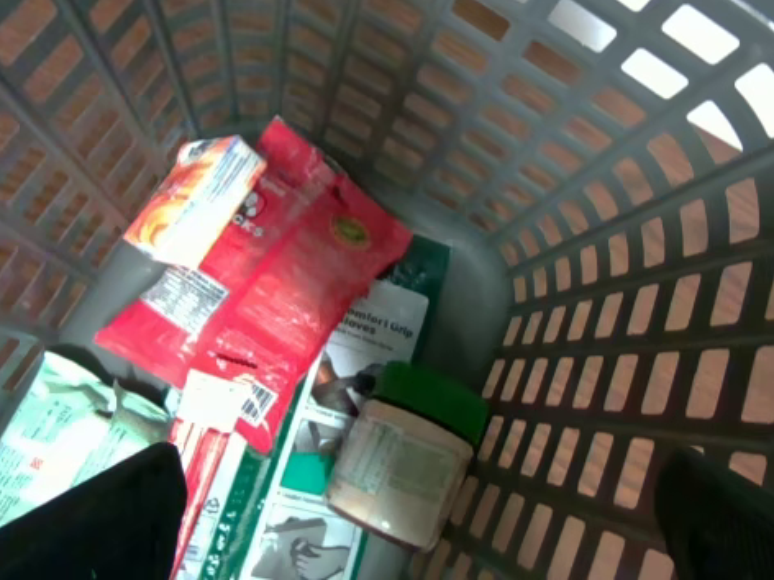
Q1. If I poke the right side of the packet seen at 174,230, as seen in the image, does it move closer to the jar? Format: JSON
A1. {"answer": "no"}

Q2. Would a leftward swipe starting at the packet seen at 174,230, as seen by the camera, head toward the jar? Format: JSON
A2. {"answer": "no"}

